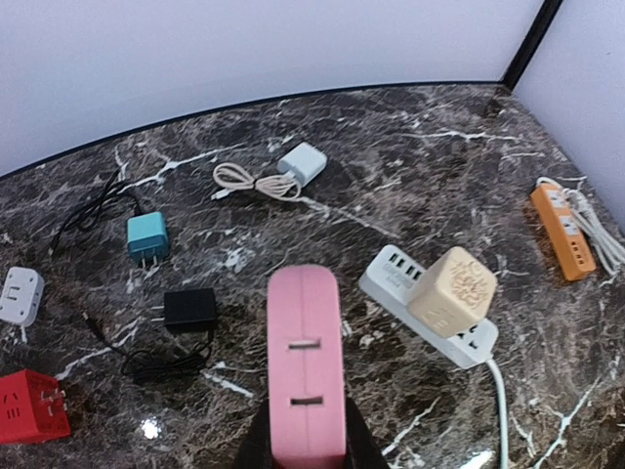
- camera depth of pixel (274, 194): 37.4 cm
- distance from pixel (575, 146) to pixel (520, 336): 56.1 cm
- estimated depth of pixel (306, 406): 6.8 cm
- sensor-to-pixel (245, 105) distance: 48.3 cm
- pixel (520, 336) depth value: 33.6 cm
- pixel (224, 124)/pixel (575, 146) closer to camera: pixel (224, 124)
